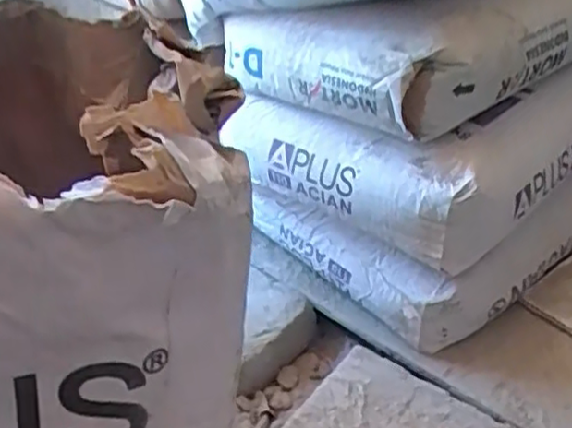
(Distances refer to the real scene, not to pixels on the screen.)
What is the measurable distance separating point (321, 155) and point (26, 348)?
49.7cm

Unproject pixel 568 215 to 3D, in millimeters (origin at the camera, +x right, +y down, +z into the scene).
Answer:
(364, 2, 883)

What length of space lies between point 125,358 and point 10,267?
0.087 metres

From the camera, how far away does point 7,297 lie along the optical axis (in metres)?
0.326

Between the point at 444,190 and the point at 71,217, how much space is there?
46.3cm

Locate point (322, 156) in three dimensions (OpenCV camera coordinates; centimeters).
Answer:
(4.2, -6.6, 79.6)

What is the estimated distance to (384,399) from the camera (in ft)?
2.601

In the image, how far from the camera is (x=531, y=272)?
0.856m

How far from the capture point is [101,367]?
373 mm

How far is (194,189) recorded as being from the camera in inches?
14.14

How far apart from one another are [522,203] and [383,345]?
25.5 cm

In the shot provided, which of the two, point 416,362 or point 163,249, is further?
point 416,362

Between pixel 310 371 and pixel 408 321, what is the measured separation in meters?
0.179

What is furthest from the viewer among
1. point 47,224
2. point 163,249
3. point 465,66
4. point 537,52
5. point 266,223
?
point 266,223

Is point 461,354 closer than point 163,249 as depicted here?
No

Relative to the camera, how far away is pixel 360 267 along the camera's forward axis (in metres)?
0.839

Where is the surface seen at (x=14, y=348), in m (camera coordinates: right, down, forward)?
(-0.133, 0.066, 0.346)

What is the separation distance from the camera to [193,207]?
0.354 metres

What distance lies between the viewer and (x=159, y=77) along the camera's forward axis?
1.492 ft

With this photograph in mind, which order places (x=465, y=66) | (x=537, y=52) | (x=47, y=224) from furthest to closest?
(x=537, y=52) > (x=465, y=66) > (x=47, y=224)

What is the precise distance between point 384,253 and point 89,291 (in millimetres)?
526

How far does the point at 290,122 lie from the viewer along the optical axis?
83.5cm

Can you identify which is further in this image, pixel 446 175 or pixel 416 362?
pixel 416 362
